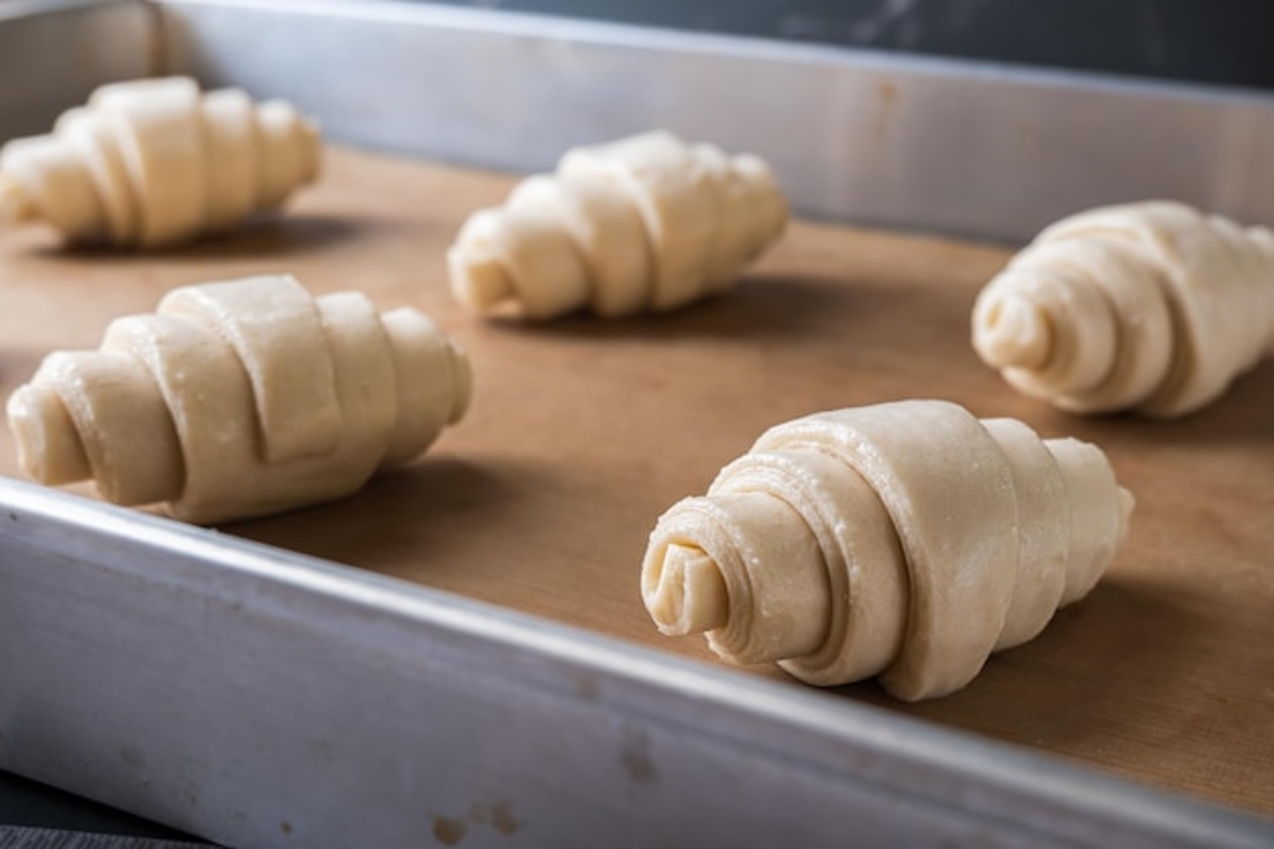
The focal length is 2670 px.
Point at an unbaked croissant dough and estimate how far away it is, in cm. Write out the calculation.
Location: (886, 544)
Opposite edges: (642, 581), (1130, 512)
Size in pixels = √((1130 - 642)² + (581 - 512)²) = 493 px
Actual size ≈ 10.0 cm
Distance = focal length · actual size / size in pixels = 2670 · 10.0 / 493 = 54.2 cm
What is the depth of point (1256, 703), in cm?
55.9
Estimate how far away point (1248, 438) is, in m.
0.701
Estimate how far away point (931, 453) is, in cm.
54.8
